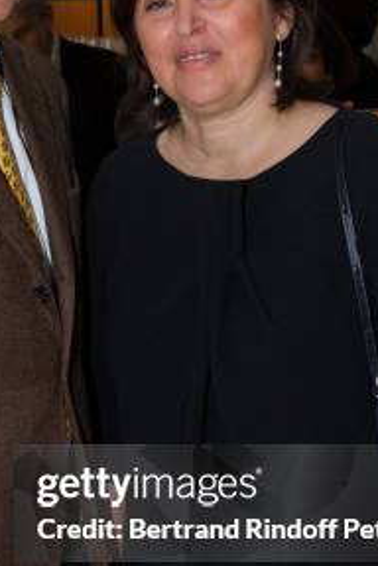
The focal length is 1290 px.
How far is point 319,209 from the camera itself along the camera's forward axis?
164 cm

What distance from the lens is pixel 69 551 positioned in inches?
67.0

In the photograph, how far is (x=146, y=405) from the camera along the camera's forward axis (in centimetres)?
174

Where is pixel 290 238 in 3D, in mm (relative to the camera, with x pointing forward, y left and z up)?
(1654, -128, 56)

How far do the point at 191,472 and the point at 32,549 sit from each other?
0.24m

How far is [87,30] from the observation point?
9650 millimetres

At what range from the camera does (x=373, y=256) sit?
63.0 inches

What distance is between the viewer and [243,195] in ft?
5.60

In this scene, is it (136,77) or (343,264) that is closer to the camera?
(343,264)

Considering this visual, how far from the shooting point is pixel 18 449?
157 cm

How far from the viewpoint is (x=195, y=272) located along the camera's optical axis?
5.61 feet

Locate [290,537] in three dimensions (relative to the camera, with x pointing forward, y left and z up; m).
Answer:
(1.71, -0.13, -0.34)

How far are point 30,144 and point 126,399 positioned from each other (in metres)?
0.37

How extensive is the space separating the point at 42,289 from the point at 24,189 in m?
0.17

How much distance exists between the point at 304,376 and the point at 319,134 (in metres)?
0.31

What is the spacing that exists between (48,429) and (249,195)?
0.41 m

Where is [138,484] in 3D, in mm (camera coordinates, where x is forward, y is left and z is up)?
(1763, 69, -276)

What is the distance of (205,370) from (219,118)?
342 millimetres

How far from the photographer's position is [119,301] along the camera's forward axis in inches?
69.9
